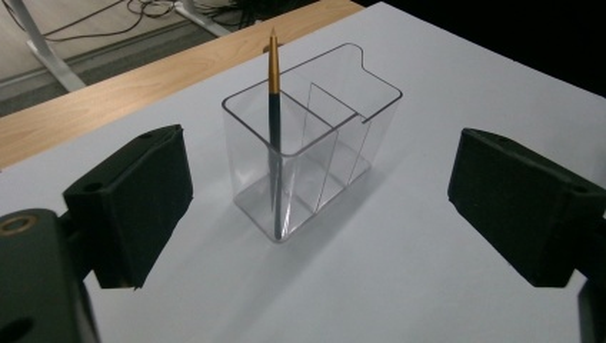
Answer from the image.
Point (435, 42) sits 48.7cm from the camera.
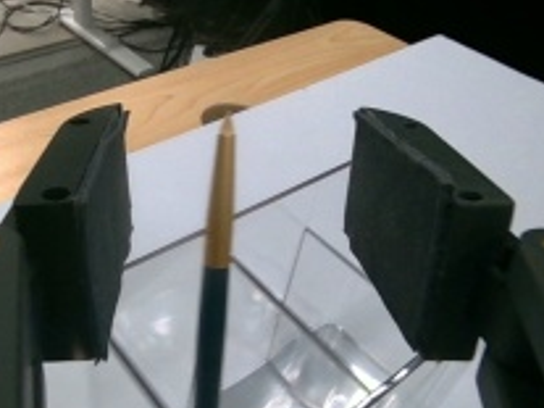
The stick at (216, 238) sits 14.4cm from the camera.
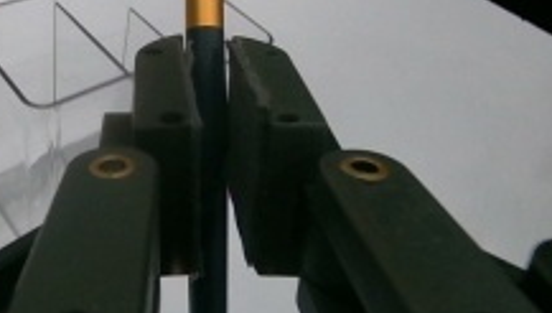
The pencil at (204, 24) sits 11.2cm from the camera.
